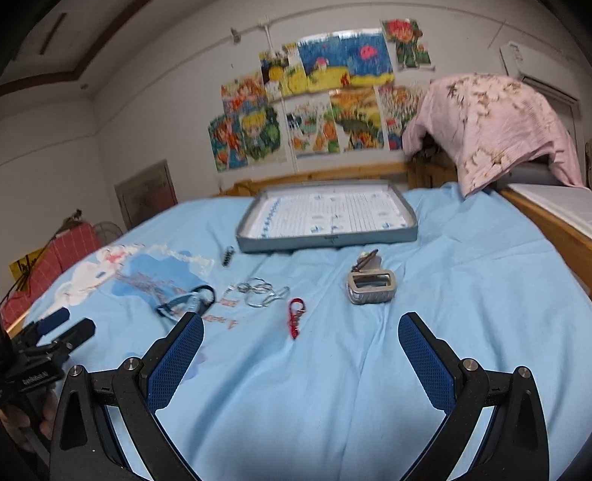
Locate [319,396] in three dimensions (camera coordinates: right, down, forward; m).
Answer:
(0.019, 0.126, 0.156)

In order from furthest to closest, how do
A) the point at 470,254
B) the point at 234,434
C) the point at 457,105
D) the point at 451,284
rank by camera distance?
1. the point at 457,105
2. the point at 470,254
3. the point at 451,284
4. the point at 234,434

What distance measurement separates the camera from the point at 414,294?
23.7 cm

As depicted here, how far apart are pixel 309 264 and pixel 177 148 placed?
159.2cm

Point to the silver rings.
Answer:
(259, 292)

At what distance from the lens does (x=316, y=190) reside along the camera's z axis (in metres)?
0.610

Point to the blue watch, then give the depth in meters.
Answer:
[188,303], 0.306 meters

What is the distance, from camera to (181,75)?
1.219 m

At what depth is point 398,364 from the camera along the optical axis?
6.68 inches

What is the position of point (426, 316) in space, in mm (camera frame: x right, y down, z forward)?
(132, 76, 200)

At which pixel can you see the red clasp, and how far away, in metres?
(295, 318), 0.265 metres

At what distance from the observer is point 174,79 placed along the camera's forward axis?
4.085 ft

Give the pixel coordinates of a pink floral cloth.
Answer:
(493, 126)

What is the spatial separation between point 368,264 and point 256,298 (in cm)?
16.2

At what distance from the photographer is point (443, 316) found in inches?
7.32

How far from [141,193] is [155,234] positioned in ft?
5.447

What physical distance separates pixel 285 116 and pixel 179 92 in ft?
2.878

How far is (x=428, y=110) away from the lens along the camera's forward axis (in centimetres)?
55.5

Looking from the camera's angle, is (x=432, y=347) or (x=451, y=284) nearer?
(x=432, y=347)

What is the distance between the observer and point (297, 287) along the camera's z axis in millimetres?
319

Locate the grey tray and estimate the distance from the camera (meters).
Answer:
(327, 239), 0.404 meters

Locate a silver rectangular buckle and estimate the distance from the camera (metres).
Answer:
(372,292), 0.263 metres

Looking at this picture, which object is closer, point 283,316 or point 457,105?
point 283,316
